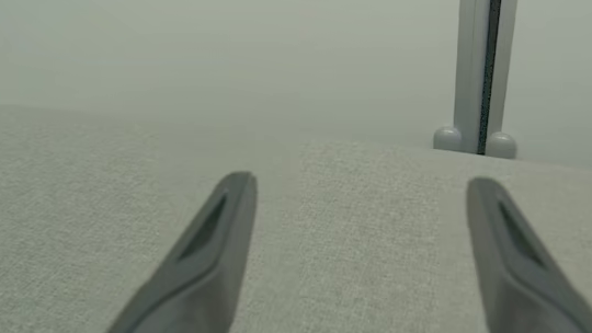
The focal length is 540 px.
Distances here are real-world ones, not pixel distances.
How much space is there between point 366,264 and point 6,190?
0.279 metres

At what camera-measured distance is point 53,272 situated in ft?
1.069

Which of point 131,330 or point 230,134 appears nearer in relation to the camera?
point 131,330

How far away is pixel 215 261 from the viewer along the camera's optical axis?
0.086m

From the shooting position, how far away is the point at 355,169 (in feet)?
1.331

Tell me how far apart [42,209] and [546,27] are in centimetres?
53.4

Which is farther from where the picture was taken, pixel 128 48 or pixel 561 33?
pixel 128 48

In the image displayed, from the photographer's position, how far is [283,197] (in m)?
0.371

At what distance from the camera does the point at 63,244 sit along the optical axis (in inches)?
13.70

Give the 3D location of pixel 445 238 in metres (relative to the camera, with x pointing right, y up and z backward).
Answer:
(0.090, -0.043, -0.314)

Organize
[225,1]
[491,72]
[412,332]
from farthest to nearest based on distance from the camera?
[225,1] → [491,72] → [412,332]

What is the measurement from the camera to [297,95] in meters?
0.777

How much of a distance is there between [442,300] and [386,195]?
10.8cm

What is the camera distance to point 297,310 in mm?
275

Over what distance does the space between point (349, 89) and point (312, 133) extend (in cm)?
9.4

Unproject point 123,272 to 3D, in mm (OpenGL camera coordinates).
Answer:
(-96, -59, -317)

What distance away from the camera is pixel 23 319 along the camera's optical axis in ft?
0.970

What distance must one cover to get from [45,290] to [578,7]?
56.8cm

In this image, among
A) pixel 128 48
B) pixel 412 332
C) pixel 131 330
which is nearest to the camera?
pixel 131 330

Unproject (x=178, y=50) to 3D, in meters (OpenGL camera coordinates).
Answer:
(-0.173, 0.174, -0.829)

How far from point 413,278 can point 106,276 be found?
0.561 feet

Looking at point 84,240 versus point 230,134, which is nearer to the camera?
point 84,240

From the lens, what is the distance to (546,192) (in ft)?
1.163
